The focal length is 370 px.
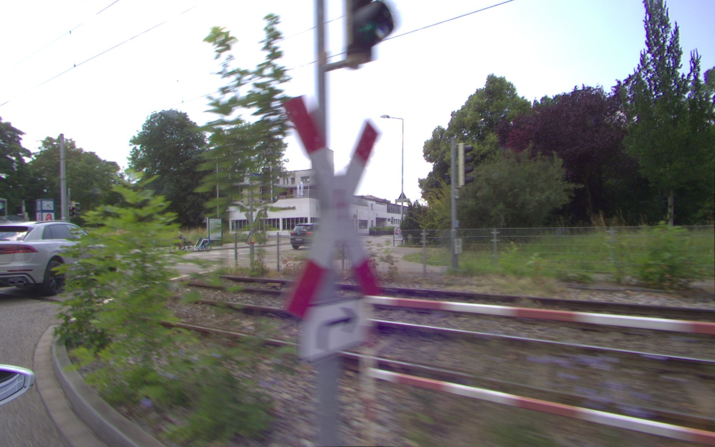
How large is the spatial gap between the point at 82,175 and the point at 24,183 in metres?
10.6

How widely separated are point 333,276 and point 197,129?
825 cm

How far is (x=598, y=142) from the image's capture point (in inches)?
704

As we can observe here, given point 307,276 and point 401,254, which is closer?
point 307,276

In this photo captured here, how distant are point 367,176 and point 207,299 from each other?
22.0 feet

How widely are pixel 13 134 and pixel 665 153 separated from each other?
8135 centimetres

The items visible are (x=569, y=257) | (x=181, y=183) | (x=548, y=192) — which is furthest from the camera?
(x=181, y=183)

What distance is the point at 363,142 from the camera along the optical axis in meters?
2.30

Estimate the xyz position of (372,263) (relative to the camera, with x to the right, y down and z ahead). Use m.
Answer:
(0.10, 0.21, 2.36)

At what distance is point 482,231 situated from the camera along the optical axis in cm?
1482

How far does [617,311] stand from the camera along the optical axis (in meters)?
6.46

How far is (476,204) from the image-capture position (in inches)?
588

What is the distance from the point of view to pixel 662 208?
2101 cm

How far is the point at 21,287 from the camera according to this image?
8038 millimetres

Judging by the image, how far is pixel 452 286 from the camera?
29.5ft

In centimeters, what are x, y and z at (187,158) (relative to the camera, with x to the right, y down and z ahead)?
(-2355, -957, 5055)

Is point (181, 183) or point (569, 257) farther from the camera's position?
point (181, 183)

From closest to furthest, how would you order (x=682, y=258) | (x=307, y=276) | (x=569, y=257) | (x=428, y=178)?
(x=682, y=258) → (x=307, y=276) → (x=569, y=257) → (x=428, y=178)

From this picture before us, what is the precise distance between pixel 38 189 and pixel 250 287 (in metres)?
80.7

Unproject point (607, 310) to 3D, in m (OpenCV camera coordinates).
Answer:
(4.47, 1.38, 6.55)

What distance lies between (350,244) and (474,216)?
1410 cm

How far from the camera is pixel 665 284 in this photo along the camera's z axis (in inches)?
297
